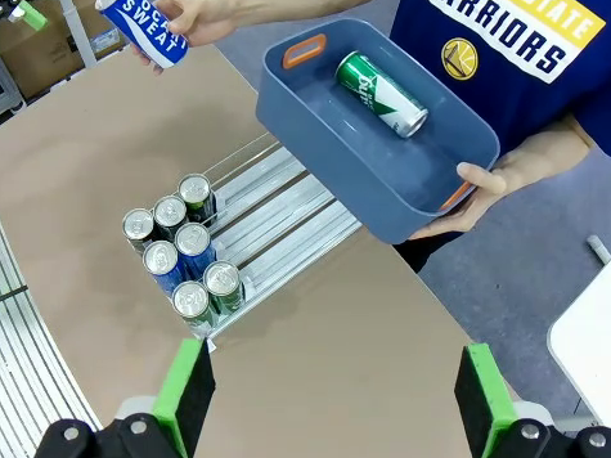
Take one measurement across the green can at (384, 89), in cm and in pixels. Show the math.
True size: about 5.0 cm
Endpoints: (369, 107), (393, 80)
Size in pixels = sqrt((393 - 369)^2 + (107 - 80)^2) = 36 px
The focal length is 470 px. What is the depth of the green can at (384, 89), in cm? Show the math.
Depth = focal length * true size / size in pixels = 470 * 5.0 / 36 = 65.3 cm
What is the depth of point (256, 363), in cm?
74.5
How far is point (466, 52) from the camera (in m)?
0.649
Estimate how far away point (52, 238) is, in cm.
84.2
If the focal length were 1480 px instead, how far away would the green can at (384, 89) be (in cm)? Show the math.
Depth = focal length * true size / size in pixels = 1480 * 5.0 / 36 = 205.6 cm
